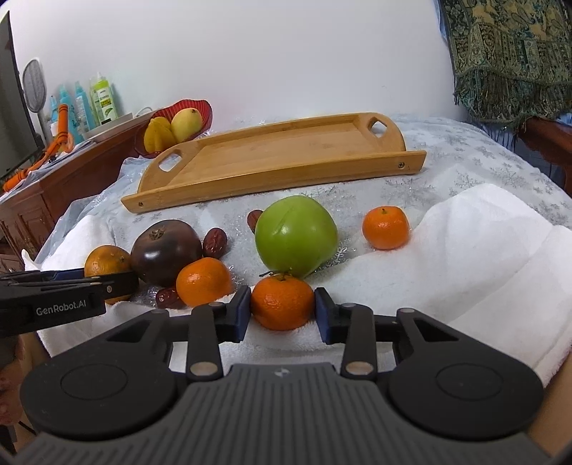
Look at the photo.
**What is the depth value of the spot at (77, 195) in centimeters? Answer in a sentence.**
The distance from the camera to the spot at (77, 195) comes out to 44.5 cm.

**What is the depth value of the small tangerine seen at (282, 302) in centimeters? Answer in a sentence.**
The distance from the camera to the small tangerine seen at (282, 302) comes out to 13.0 cm.

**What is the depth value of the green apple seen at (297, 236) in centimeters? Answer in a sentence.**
The distance from the camera to the green apple seen at (297, 236) comes out to 16.1 cm.

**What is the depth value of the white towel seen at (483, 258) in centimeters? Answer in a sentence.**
The distance from the camera to the white towel seen at (483, 258) comes out to 15.5 cm.

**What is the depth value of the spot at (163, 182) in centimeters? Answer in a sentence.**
The distance from the camera to the spot at (163, 182) comes out to 35.5 cm.

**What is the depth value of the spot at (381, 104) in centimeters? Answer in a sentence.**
The distance from the camera to the spot at (381, 104) comes out to 67.7 cm.

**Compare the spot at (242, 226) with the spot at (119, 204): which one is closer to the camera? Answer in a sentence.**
Of the spot at (242, 226) and the spot at (119, 204), nearest the camera position is the spot at (242, 226).

